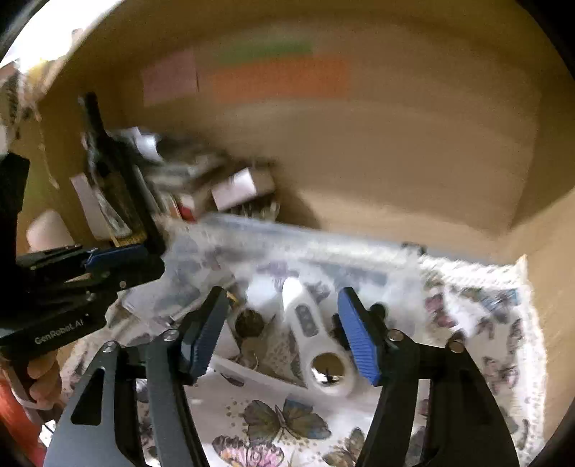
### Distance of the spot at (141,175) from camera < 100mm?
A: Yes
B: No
B

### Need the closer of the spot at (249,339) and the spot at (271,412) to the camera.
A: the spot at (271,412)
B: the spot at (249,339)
A

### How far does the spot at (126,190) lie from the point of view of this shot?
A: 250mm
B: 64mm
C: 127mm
A

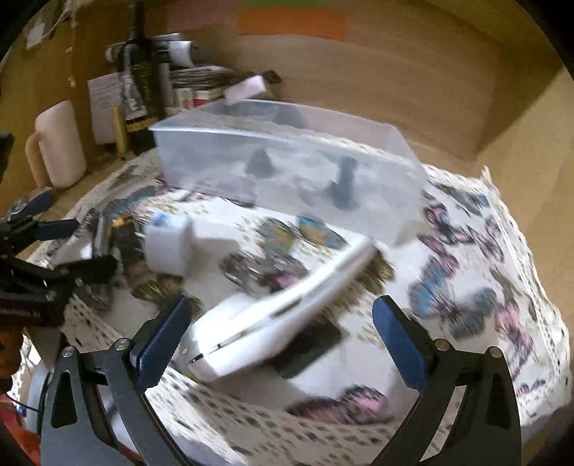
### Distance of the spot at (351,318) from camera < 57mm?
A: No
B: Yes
A

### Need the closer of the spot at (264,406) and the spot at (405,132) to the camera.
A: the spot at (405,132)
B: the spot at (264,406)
B

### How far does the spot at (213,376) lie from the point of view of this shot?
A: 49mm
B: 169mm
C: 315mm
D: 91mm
D

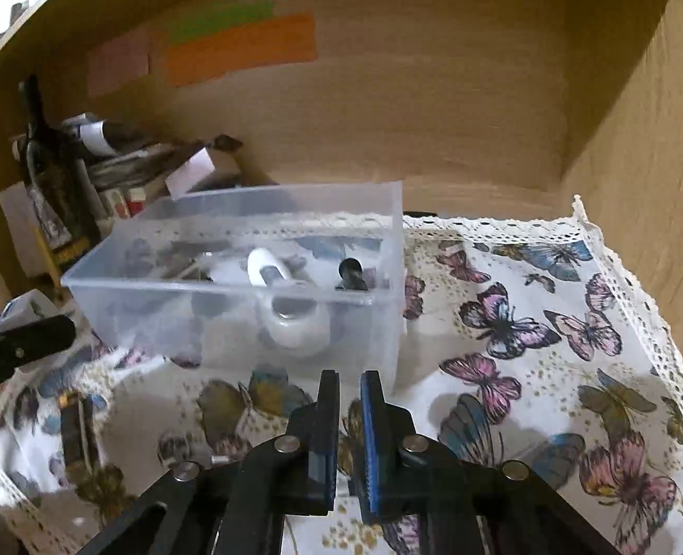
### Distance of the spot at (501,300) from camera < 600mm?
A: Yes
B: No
A

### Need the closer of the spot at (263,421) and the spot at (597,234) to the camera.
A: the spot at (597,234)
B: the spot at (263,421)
B

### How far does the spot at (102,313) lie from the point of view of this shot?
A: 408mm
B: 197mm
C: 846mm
B

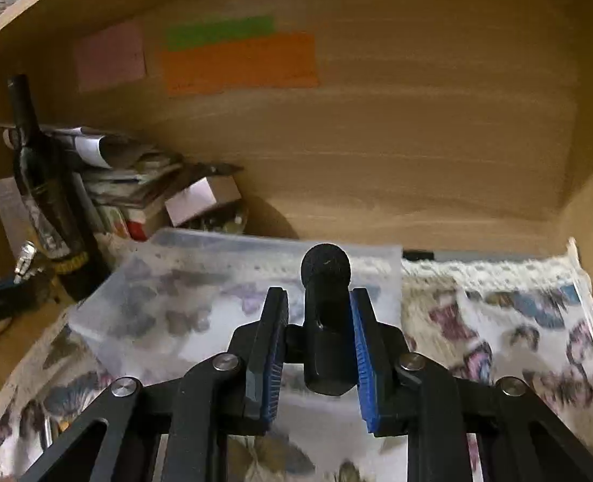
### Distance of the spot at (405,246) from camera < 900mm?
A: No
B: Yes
B

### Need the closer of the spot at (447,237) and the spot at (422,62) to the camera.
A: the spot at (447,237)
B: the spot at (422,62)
B

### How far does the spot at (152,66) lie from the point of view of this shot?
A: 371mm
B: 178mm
A

